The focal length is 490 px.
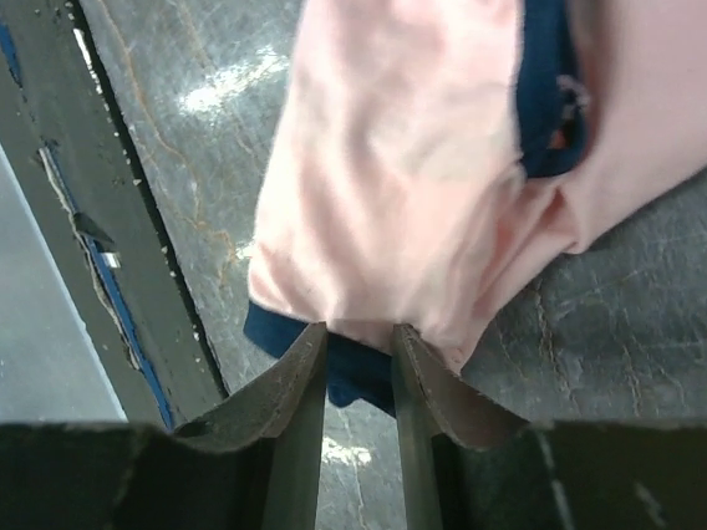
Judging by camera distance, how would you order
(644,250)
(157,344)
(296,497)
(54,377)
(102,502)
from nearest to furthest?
(102,502) < (296,497) < (644,250) < (157,344) < (54,377)

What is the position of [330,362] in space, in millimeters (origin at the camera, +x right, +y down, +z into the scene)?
(-7, 30, 147)

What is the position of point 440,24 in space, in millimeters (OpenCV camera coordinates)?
(19, -52, 105)

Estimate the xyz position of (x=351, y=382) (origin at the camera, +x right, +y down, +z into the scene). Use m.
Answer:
(0.000, 0.036, 0.148)

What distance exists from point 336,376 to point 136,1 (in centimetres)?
15.1

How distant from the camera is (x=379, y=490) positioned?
0.197 meters

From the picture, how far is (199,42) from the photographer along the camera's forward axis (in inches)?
6.53

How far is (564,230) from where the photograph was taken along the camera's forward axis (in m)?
0.109

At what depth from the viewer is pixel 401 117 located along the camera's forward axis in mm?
115

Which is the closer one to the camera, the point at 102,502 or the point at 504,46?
the point at 102,502

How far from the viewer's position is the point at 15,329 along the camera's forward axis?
15.42 inches

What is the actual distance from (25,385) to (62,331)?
0.148 metres

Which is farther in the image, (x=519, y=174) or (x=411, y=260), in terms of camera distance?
(x=411, y=260)

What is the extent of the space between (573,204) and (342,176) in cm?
5.6

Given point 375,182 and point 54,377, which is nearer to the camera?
point 375,182

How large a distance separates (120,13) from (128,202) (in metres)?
0.080

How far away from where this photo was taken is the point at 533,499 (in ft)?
0.122

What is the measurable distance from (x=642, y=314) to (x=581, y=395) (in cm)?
3.0

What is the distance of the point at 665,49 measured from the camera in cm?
8.6

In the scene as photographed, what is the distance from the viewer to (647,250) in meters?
0.107

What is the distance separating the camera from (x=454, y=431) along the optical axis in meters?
0.071

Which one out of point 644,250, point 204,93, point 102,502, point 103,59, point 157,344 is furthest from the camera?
point 157,344

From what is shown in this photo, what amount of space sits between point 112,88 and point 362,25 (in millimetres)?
138
